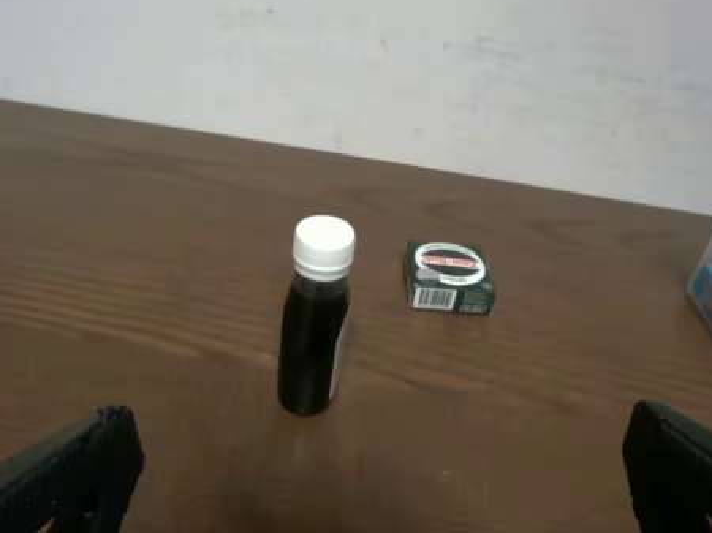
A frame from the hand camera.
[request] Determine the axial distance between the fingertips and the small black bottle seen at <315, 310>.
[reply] about 14.7 cm
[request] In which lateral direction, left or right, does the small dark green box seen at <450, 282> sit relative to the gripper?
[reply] right
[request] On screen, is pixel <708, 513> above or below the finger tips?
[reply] below
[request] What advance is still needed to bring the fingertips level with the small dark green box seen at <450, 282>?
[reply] about 26.0 cm
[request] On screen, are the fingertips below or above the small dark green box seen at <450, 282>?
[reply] below
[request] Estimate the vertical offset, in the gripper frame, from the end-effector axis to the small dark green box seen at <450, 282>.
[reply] down by 11.6 cm
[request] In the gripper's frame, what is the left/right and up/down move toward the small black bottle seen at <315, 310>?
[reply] left by 2.7 cm, down by 6.9 cm
